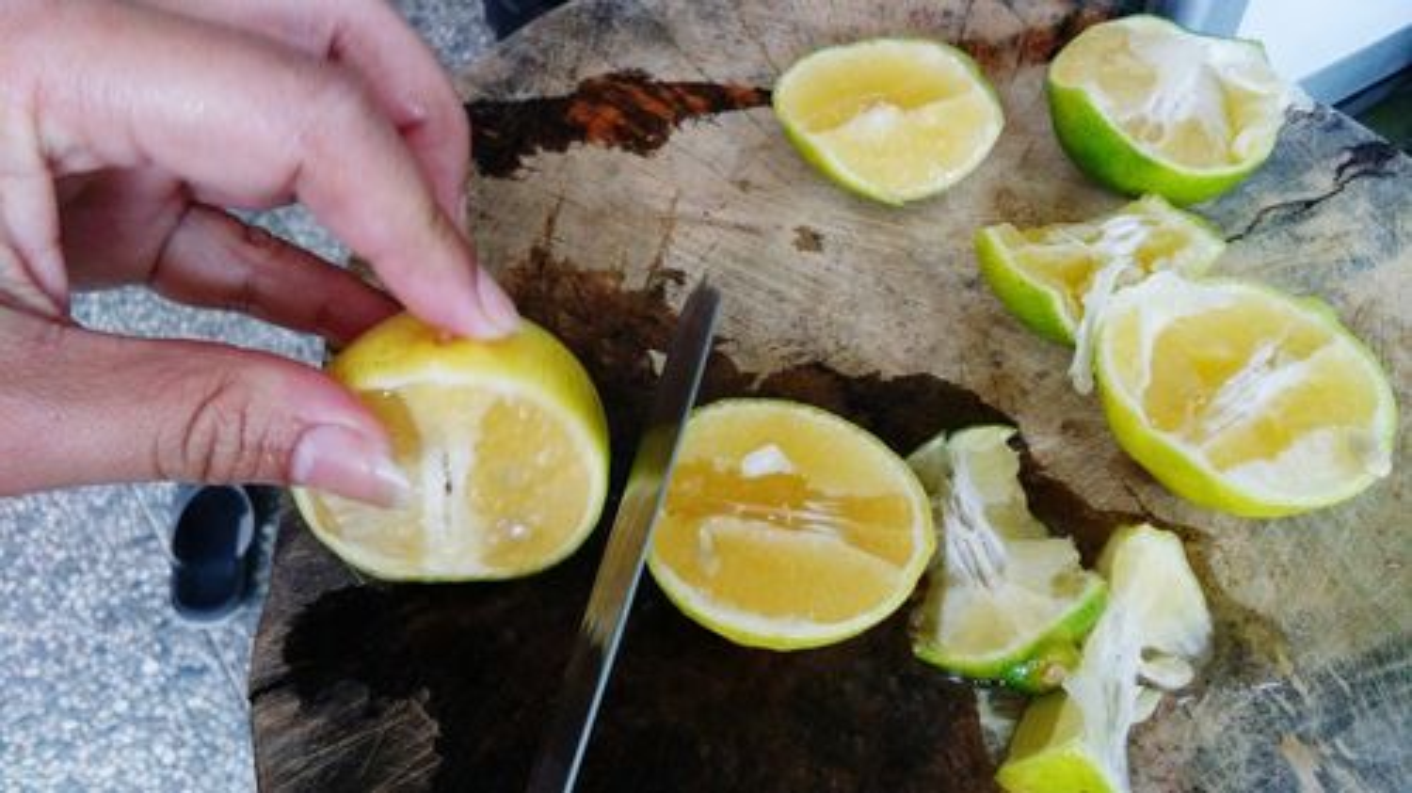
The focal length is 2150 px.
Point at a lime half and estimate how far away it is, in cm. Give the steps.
Pixel: (1243, 396)
Opposite edges: (1099, 334), (1390, 458)
Span in pixels = sqrt((1390 - 1099)^2 + (458 - 334)^2) = 316 px
True span: about 6.5 cm
Depth = focal length * true span / span in pixels = 2150 * 6.5 / 316 = 44.2 cm
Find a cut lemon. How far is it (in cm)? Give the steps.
Pixel: (470, 455)
Opposite edges: (314, 531), (594, 393)
Span in pixels = sqrt((594 - 314)^2 + (531 - 393)^2) = 312 px
True span: about 6.0 cm
Depth = focal length * true span / span in pixels = 2150 * 6.0 / 312 = 41.3 cm
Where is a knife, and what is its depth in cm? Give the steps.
Pixel: (625, 548)
Opposite edges: (546, 791), (710, 289)
Span in pixels = sqrt((710 - 546)^2 + (791 - 289)^2) = 528 px
True span: about 9.8 cm
Depth = focal length * true span / span in pixels = 2150 * 9.8 / 528 = 39.9 cm
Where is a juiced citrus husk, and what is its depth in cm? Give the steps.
Pixel: (998, 571)
Opposite edges: (955, 433), (1032, 689)
Span in pixels = sqrt((1032 - 955)^2 + (689 - 433)^2) = 267 px
True span: about 5.3 cm
Depth = focal length * true span / span in pixels = 2150 * 5.3 / 267 = 42.7 cm
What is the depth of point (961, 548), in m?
0.43
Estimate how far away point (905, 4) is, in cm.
51.3
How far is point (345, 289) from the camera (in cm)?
44.8
